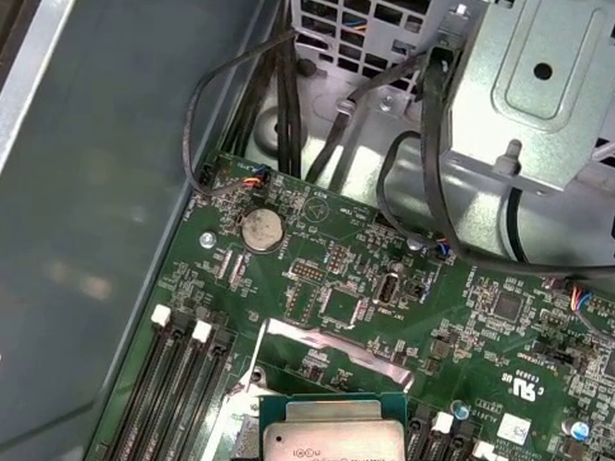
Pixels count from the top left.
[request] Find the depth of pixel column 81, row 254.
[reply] Close to 168 mm.
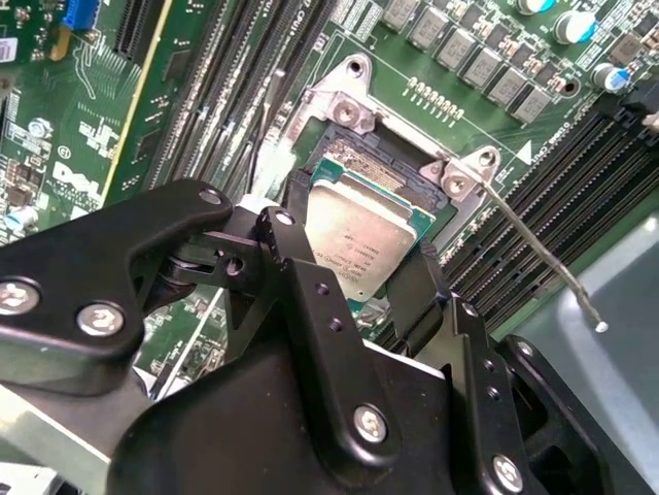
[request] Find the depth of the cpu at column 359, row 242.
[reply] Close to 150 mm.
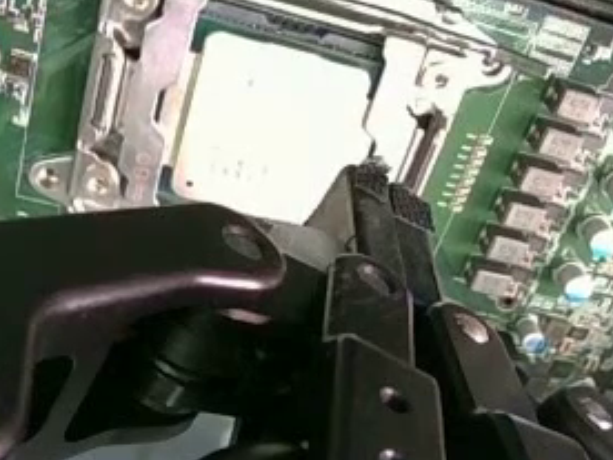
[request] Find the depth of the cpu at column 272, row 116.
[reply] Close to 202 mm.
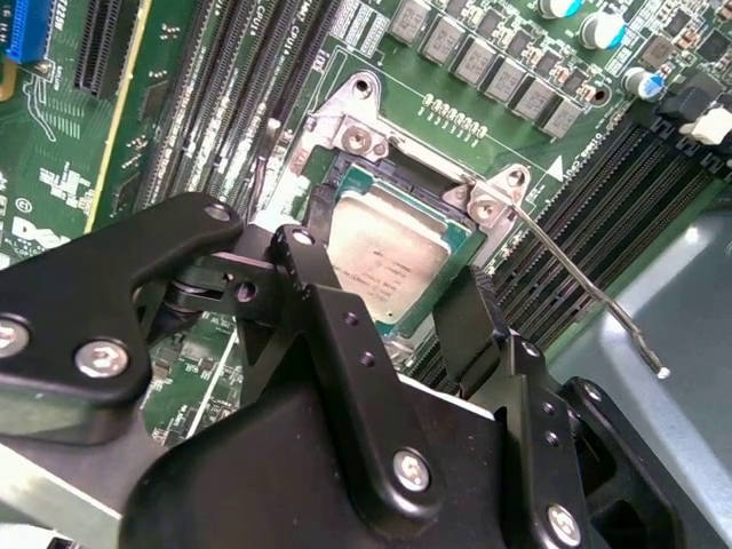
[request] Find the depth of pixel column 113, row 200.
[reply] Close to 125 mm.
